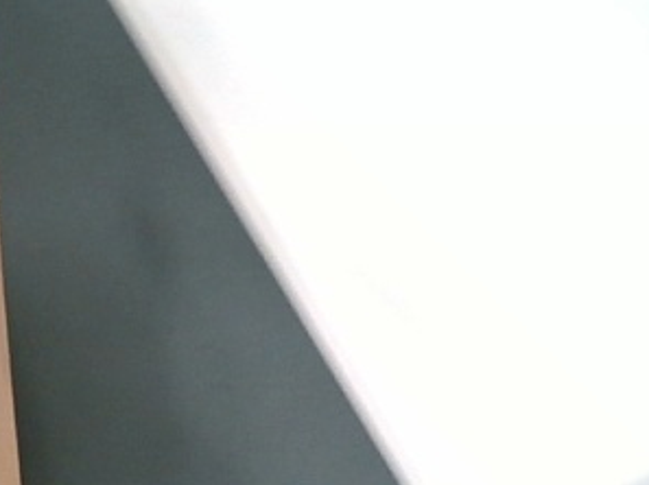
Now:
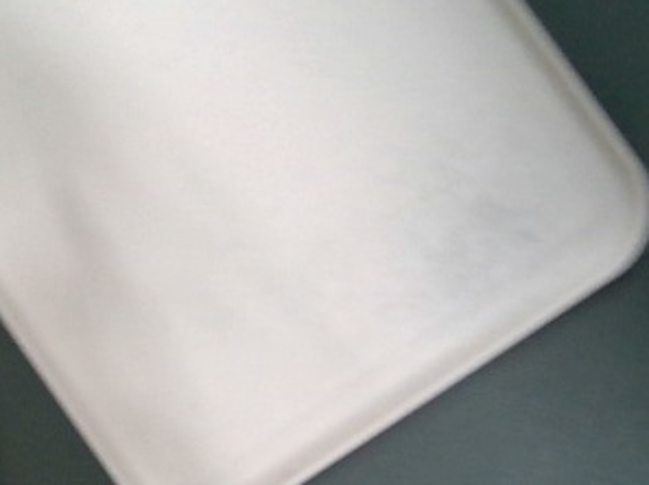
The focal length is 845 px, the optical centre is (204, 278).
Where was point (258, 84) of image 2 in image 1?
[624, 67]
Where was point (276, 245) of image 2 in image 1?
[628, 254]
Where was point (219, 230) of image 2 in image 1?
[560, 233]
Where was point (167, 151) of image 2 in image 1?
[505, 140]
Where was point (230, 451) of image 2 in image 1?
[550, 480]
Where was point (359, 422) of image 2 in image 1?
out of view
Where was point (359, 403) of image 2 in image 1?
out of view
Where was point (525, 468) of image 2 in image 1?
out of view
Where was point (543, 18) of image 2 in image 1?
out of view
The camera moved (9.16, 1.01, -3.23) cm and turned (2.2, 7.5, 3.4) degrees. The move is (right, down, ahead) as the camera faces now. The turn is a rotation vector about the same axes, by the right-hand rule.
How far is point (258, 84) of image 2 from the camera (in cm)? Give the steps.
In image 1: (624, 67)
Lens distortion: small
Without the rotation = (624, 67) rotated by (-2.2, -7.5, -3.4) degrees = (480, 91)
Disparity in x = 480 - 258 = 222 px
Pixels from centre = 480 - 204 = 276 px
Depth = (focal length · move right - pixels from centre · move ahead) / disparity = (845 · 9.16 - 276 · (-3.23)) / 222 = (7740.2 - (-891.48)) / 222 = 8631.68 / 222 = 38.9 cm
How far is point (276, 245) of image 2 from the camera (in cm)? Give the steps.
In image 1: (628, 254)
Lens distortion: small
Without the rotation = (628, 254) rotated by (-2.2, -7.5, -3.4) degrees = (496, 266)
Disparity in x = 496 - 276 = 220 px
Pixels from centre = 496 - 204 = 292 px
Depth = (focal length · move right - pixels from centre · move ahead) / disparity = (845 · 9.16 - 292 · (-3.23)) / 220 = (7740.2 - (-943.16)) / 220 = 8683.36 / 220 = 39.5 cm
